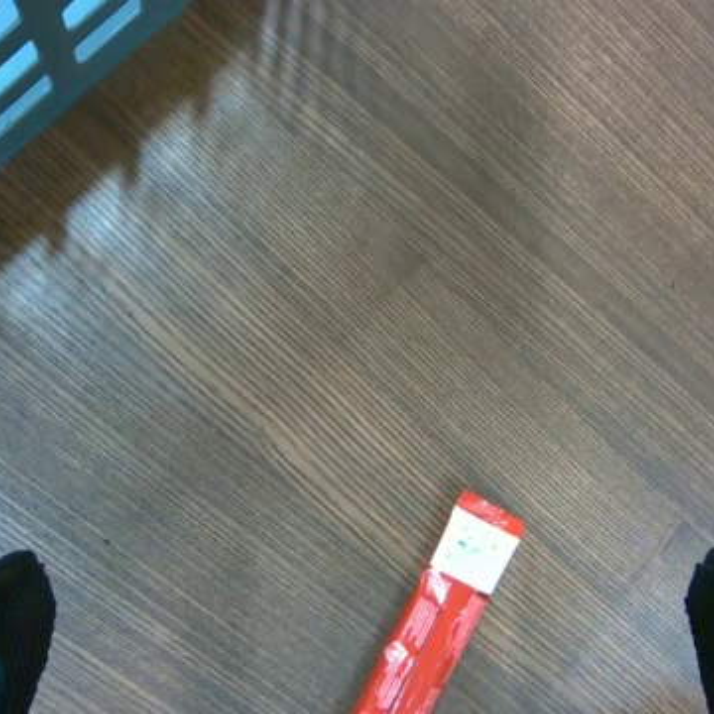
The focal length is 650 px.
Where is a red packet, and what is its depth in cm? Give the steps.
Position in the image: (480, 538)
Endpoints: (412, 601), (472, 631)
Size in the image = sqrt((472 - 412)^2 + (631 - 601)^2) = 67 px
Physical size: about 2.8 cm
Depth = focal length * physical size / size in the image = 650 * 2.8 / 67 = 27.2 cm
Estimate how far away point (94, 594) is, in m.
0.23
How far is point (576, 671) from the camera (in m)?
0.27
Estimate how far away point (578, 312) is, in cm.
27.9
